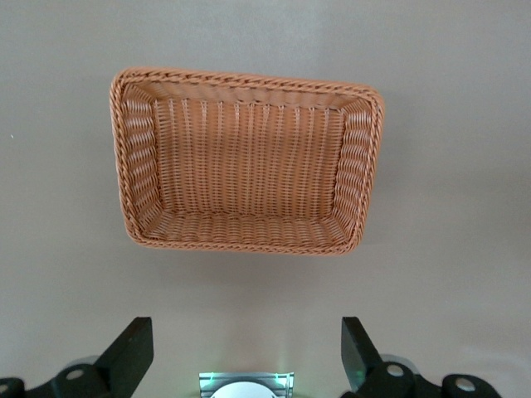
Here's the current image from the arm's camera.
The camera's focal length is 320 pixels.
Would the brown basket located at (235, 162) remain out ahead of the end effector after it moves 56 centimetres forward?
No.

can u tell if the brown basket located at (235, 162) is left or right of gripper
Left.

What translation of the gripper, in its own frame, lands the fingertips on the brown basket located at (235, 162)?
Left 4.0 centimetres, up 9.5 centimetres and forward 32.8 centimetres.

